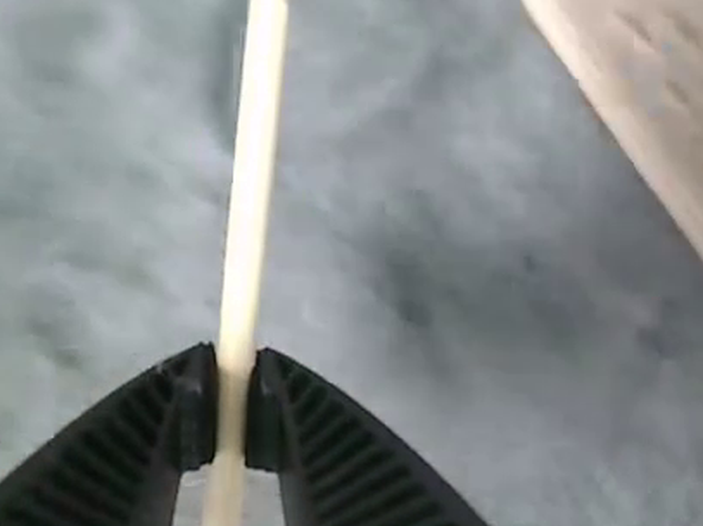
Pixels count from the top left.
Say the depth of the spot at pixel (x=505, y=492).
About 0.211 meters.

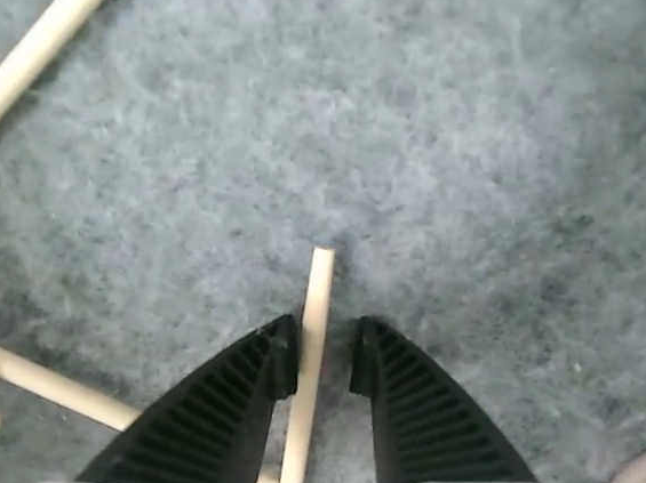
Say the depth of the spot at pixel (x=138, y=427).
About 0.089 meters.

